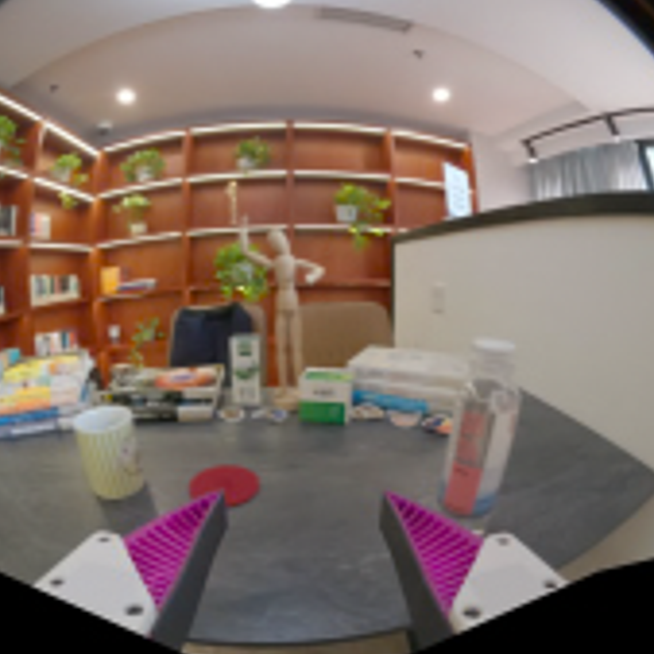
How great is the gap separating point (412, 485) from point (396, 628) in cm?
21.1

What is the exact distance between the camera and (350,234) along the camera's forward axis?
268.8cm

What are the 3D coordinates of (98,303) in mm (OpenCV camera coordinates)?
(-1846, -238, 2303)

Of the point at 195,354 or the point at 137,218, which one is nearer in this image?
the point at 195,354

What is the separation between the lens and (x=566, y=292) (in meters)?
0.552

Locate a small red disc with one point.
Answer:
[226, 485]

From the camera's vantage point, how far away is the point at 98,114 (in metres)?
1.717

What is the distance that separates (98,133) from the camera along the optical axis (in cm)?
198.9

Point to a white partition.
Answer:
(582,319)

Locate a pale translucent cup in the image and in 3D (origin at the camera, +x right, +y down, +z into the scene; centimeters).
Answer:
(110, 450), at (-24.0, 13.3, 30.1)

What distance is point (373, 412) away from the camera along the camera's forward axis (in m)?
0.593

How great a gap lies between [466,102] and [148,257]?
2.867 meters

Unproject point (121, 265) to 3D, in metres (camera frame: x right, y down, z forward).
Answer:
(-1.698, -0.565, 2.432)

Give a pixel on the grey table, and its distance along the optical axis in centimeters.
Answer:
[292,512], 32.3 centimeters

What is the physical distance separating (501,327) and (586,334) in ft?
0.998

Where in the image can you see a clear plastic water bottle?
[481, 427]

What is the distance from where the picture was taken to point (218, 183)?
2.455 m

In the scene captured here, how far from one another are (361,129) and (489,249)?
2139mm

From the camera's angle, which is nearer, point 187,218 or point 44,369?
point 44,369

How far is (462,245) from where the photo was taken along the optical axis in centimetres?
97.5

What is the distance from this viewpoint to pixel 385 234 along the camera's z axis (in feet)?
8.914

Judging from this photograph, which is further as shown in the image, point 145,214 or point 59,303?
point 145,214
